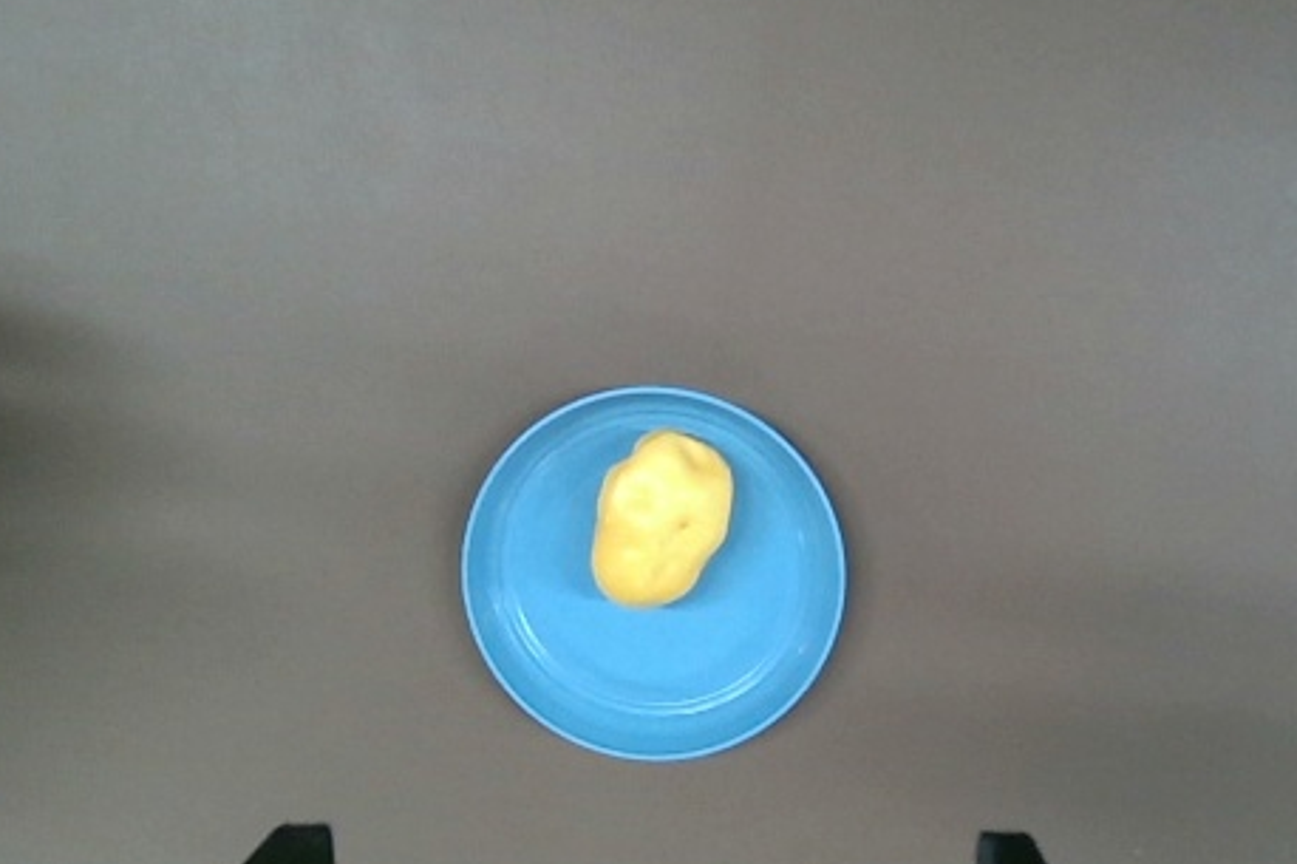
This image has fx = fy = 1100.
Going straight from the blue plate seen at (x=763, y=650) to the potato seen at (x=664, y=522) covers 10.7 cm.
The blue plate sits 59.4 cm from the camera.
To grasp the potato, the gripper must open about 6.5 cm.
